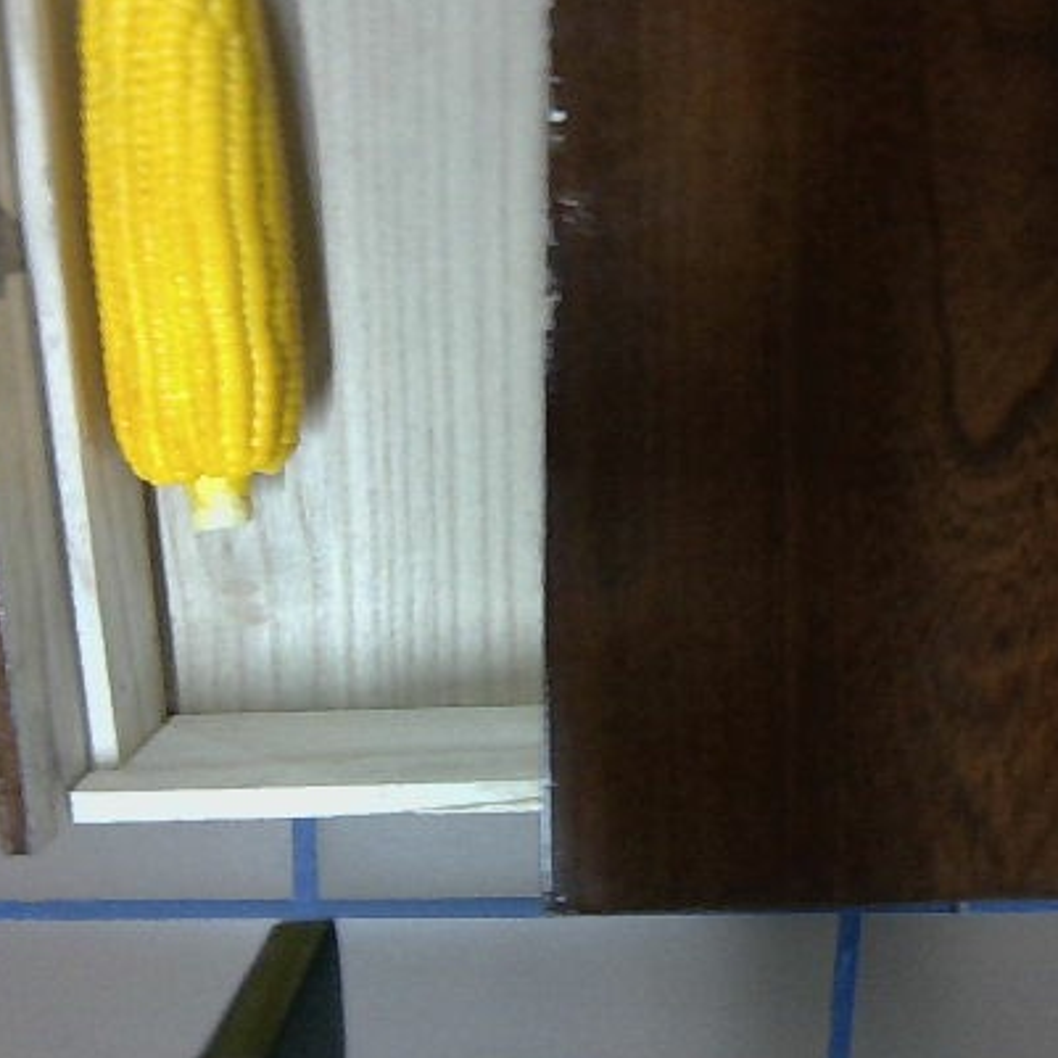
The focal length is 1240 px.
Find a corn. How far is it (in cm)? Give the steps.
Location: (199, 317)
Endpoints: (89, 201), (287, 184)
Size in the image = √((287 - 89)² + (201 - 184)²) = 199 px
Physical size ≈ 4.9 cm
Depth = focal length × physical size / size in the image = 1240 × 4.9 / 199 = 30.5 cm
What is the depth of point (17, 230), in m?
0.293
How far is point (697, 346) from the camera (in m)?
0.269
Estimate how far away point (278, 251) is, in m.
0.325
